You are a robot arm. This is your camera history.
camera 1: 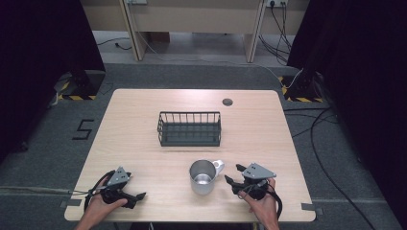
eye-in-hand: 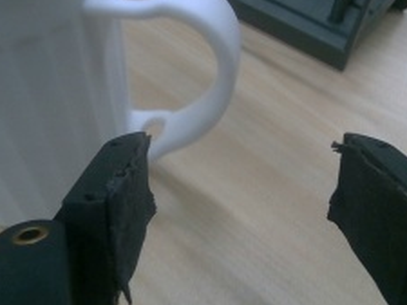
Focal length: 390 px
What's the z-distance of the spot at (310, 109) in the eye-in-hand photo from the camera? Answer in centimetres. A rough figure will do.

21 centimetres

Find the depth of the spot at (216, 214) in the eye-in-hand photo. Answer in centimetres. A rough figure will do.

17 centimetres

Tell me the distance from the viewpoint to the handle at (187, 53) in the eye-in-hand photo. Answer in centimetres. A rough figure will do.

24 centimetres

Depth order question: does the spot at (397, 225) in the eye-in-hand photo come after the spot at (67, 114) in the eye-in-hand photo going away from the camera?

no

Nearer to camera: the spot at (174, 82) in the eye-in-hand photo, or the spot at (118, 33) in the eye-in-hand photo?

the spot at (118, 33) in the eye-in-hand photo

